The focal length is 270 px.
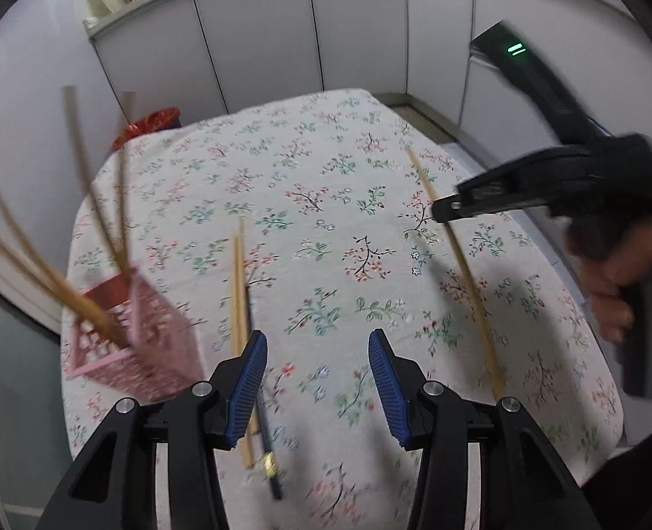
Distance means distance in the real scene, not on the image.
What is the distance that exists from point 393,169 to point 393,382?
1.044 ft

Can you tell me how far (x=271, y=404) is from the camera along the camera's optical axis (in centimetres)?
19.2

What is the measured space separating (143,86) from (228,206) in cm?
86.7

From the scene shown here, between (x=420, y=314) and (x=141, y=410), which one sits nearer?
(x=141, y=410)

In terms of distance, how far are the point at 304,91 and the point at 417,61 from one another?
497 millimetres

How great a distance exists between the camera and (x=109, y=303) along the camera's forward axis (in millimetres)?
169

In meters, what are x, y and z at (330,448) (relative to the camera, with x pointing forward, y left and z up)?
(0.169, -0.004, -0.137)

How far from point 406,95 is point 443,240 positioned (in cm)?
112.5

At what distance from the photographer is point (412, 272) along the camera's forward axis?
249 millimetres

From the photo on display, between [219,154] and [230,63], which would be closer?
[219,154]

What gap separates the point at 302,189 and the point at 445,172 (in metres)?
0.20

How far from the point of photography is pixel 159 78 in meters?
0.67

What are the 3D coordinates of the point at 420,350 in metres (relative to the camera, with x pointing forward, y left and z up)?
(0.206, -0.078, -0.070)

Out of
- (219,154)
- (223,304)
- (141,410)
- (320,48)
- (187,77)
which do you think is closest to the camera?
(141,410)

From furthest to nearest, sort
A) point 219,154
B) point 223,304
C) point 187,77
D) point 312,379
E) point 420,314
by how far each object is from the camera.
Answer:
point 187,77
point 219,154
point 223,304
point 420,314
point 312,379

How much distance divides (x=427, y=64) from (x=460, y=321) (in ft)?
3.50

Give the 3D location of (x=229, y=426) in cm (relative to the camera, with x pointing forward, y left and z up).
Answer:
(6.6, 2.8, -4.7)

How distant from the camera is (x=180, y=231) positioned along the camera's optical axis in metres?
0.31

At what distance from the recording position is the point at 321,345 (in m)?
0.22

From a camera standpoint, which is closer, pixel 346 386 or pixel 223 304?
pixel 346 386

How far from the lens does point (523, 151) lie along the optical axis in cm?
58.2

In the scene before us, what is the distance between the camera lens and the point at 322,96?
1.620ft

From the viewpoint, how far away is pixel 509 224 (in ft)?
0.88
